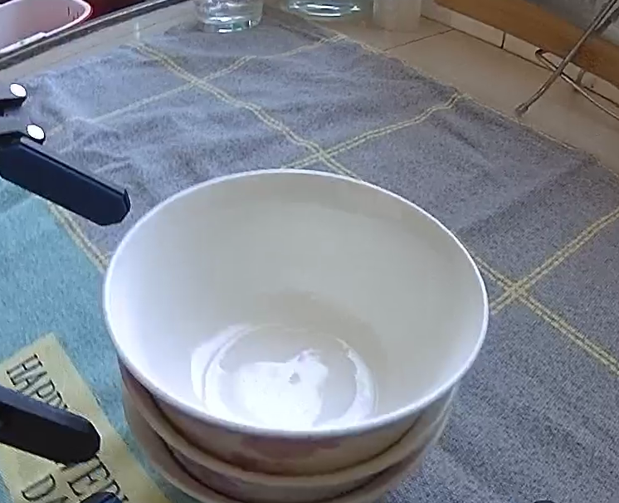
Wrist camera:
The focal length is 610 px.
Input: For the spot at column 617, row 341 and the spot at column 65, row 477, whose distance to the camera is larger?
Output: I think the spot at column 617, row 341.
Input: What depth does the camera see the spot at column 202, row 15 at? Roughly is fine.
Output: Roughly 557 mm from the viewpoint.
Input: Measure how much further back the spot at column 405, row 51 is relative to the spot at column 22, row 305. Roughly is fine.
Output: The spot at column 405, row 51 is farther by 243 mm.
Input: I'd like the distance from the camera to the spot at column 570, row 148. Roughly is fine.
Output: I'd say 420 mm.
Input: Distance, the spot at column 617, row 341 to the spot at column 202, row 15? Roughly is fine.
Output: Around 462 mm, point to point.
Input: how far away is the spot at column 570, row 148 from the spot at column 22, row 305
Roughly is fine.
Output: That's roughly 373 mm.
